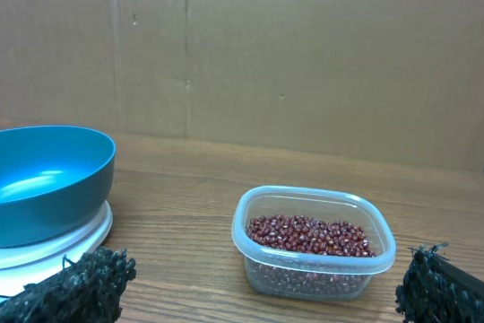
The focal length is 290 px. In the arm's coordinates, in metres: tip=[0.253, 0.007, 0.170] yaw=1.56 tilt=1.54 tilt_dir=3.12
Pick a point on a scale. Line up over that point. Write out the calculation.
Scale: pixel (19, 266)
Going straight down, the gripper lands: below the picture
Offset right in the picture ≈ -0.212 m
Offset up in the picture ≈ 0.122 m
Picture right, in the arm's axes = (cos(yaw), sin(yaw)) = (cos(1.56), sin(1.56)) = (0.011, 1.000)
Picture up, in the arm's axes = (-sin(yaw), cos(yaw)) = (-1.000, 0.011)
Move = offset right × picture right + offset up × picture up = -0.212 × (0.011, 1.000) + 0.122 × (-1.000, 0.011) = (-0.124, -0.211) m
New position = tip + move = (0.253, 0.007) + (-0.124, -0.211) = (0.129, -0.204) m
Distance to move = √((-0.124)² + (-0.211)²) = 0.245 m
Lined up to begin with (within 0.02 m)? 0.245 ≥ 0.02, so no
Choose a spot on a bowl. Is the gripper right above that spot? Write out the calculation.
Bowl: pixel (49, 161)
Going straight down, the gripper lands: below the picture
Offset right in the picture ≈ -0.265 m
Offset up in the picture ≈ 0.252 m
Picture right, in the arm's axes = (cos(yaw), sin(yaw)) = (cos(1.56), sin(1.56)) = (0.011, 1.000)
Picture up, in the arm's axes = (-sin(yaw), cos(yaw)) = (-1.000, 0.011)
Move = offset right × picture right + offset up × picture up = -0.265 × (0.011, 1.000) + 0.252 × (-1.000, 0.011) = (-0.255, -0.262) m
New position = tip + move = (0.253, 0.007) + (-0.255, -0.262) = (-0.002, -0.255) m
Distance to move = √((-0.255)² + (-0.262)²) = 0.366 m
Lined up (within 0.02 m)? 0.366 ≥ 0.02, so no
